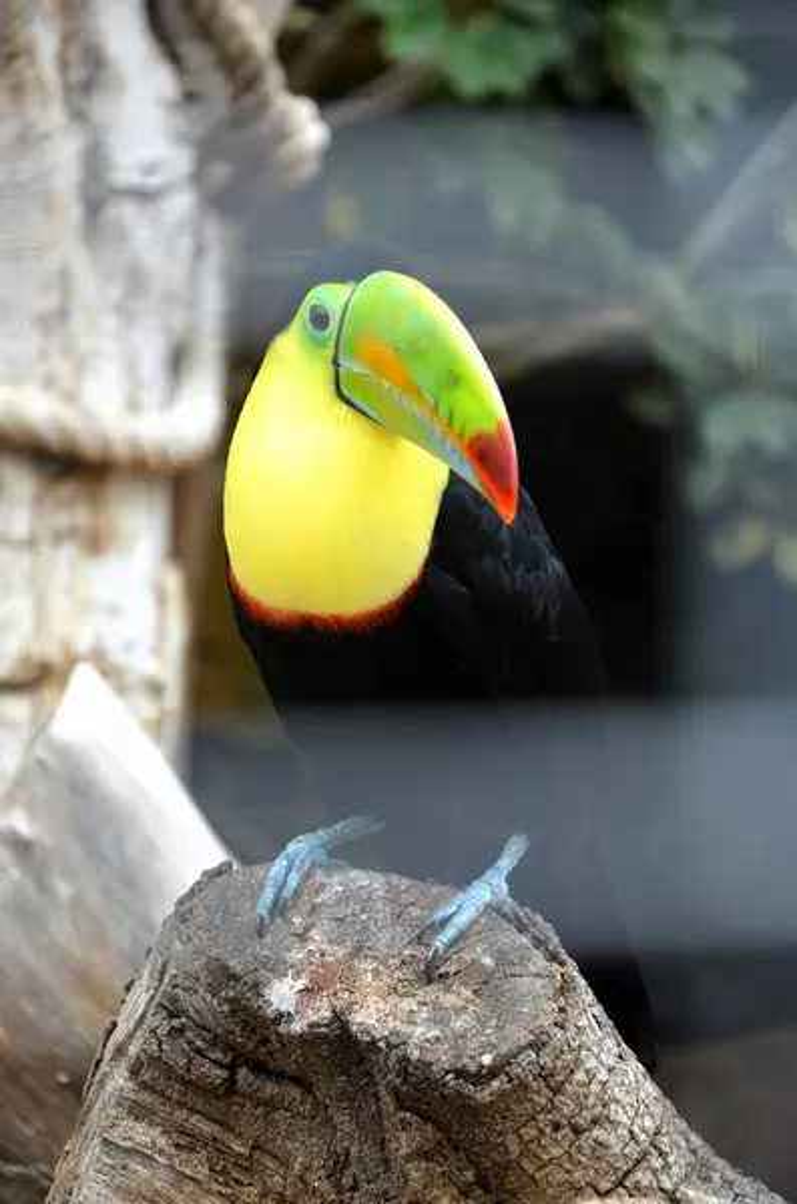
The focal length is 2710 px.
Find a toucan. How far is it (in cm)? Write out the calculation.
Location: (416, 613)
Edges: (308, 269), (651, 1064)
Apparent size = √((651 − 308)² + (1064 − 269)²) = 866 px
True size ≈ 40.0 cm
Depth = focal length × true size ÷ apparent size = 2710 × 40.0 ÷ 866 = 125.2 cm
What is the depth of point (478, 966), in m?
1.09
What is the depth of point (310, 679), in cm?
129.0
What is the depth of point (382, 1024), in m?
1.07
